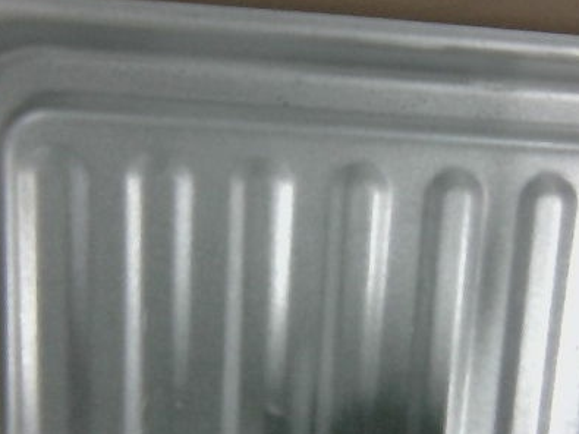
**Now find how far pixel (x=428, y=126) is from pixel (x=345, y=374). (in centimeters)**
5.6 cm.

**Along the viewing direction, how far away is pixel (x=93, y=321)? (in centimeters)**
14.3 cm.

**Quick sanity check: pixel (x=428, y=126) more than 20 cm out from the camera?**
No.

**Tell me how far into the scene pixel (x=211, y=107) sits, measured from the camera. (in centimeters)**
14.0 cm.

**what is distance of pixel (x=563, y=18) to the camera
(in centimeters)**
14.2 cm.

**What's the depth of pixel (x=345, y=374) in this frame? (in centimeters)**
14.5 cm.

